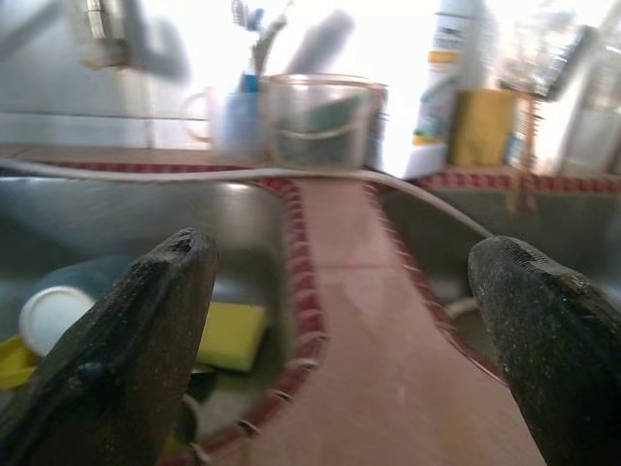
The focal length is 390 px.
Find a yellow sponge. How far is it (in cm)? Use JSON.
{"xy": [234, 329], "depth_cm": 37.5}
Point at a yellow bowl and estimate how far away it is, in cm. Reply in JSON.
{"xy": [17, 361], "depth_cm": 31.5}
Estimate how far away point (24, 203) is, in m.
0.403
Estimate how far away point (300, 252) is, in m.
0.275
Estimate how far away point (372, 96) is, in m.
0.391
